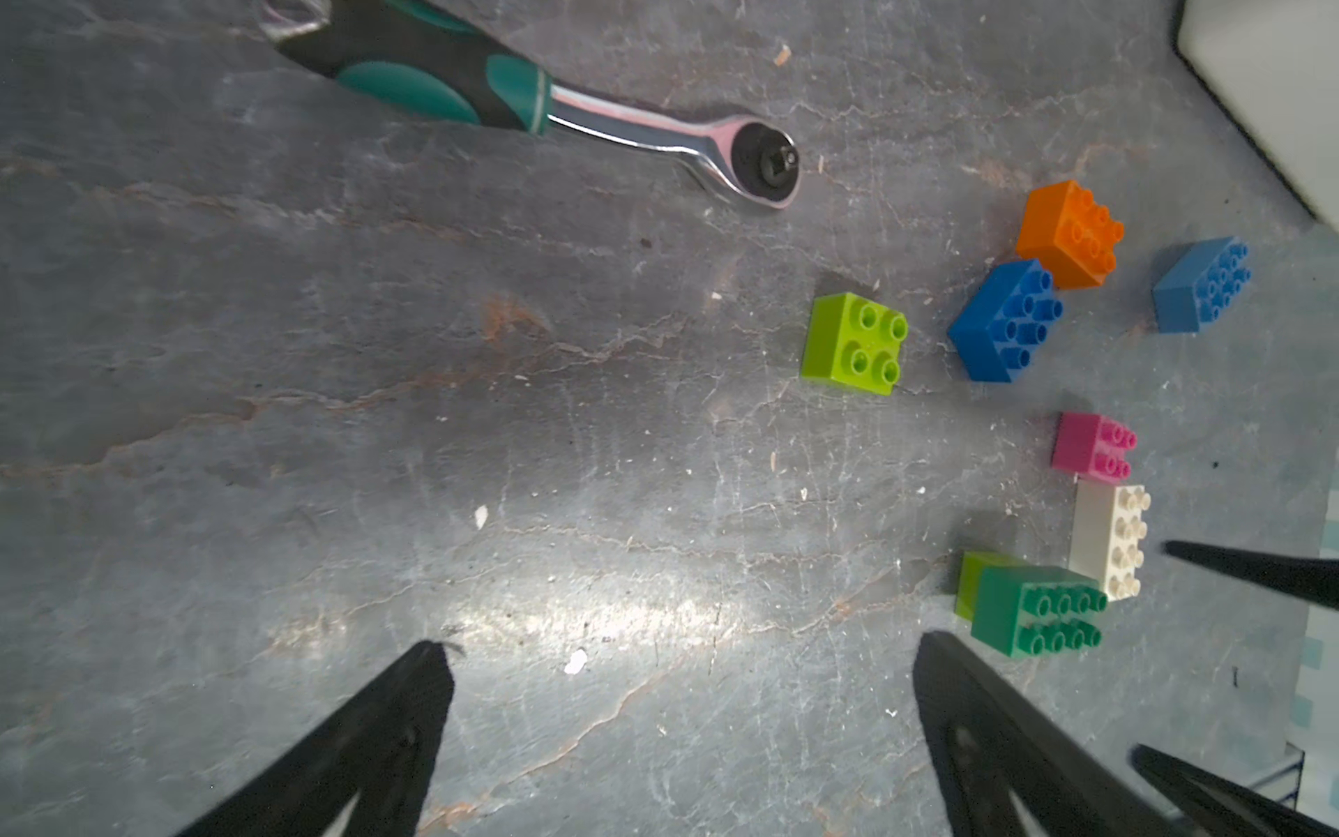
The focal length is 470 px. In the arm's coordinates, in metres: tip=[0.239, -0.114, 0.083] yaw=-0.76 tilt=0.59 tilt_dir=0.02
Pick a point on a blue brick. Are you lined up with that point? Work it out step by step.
Blue brick: at (997, 333)
Where the gripper would land: (586, 548)
Offset right in the picture: about 0.185 m
Offset up in the picture: about 0.072 m
Picture right, in the arm's axes = (cos(yaw), sin(yaw)) = (cos(-0.76), sin(-0.76)) = (0.725, -0.689)
Picture up, in the arm's axes = (-sin(yaw), cos(yaw)) = (0.689, 0.725)
Move = offset right * picture right + offset up * picture up = 0.185 * (0.725, -0.689) + 0.072 * (0.689, 0.725) = (0.184, -0.075) m
Target = tip + move = (0.239, -0.114) + (0.184, -0.075) = (0.423, -0.189) m
Distance to move = sqrt(0.184^2 + (-0.075)^2) = 0.199 m
Lined up (within 0.02 m)? 0.199 >= 0.02, so no
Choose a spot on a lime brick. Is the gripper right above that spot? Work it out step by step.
Lime brick: at (858, 333)
Where the gripper would land: (586, 548)
Offset right in the picture: about 0.100 m
Offset up in the picture: about 0.070 m
Picture right, in the arm's axes = (cos(yaw), sin(yaw)) = (cos(-0.76), sin(-0.76)) = (0.725, -0.689)
Picture up, in the arm's axes = (-sin(yaw), cos(yaw)) = (0.689, 0.725)
Move = offset right * picture right + offset up * picture up = 0.100 * (0.725, -0.689) + 0.070 * (0.689, 0.725) = (0.121, -0.018) m
Target = tip + move = (0.239, -0.114) + (0.121, -0.018) = (0.360, -0.132) m
Distance to move = sqrt(0.121^2 + (-0.018)^2) = 0.122 m
Lined up (within 0.02 m)? 0.122 >= 0.02, so no
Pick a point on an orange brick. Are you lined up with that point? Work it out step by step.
Orange brick: at (1071, 234)
Where the gripper would land: (586, 548)
Offset right in the picture: about 0.230 m
Offset up in the picture: about 0.118 m
Picture right, in the arm's axes = (cos(yaw), sin(yaw)) = (cos(-0.76), sin(-0.76)) = (0.725, -0.689)
Picture up, in the arm's axes = (-sin(yaw), cos(yaw)) = (0.689, 0.725)
Move = offset right * picture right + offset up * picture up = 0.230 * (0.725, -0.689) + 0.118 * (0.689, 0.725) = (0.248, -0.073) m
Target = tip + move = (0.239, -0.114) + (0.248, -0.073) = (0.487, -0.187) m
Distance to move = sqrt(0.248^2 + (-0.073)^2) = 0.259 m
Lined up (within 0.02 m)? 0.259 >= 0.02, so no
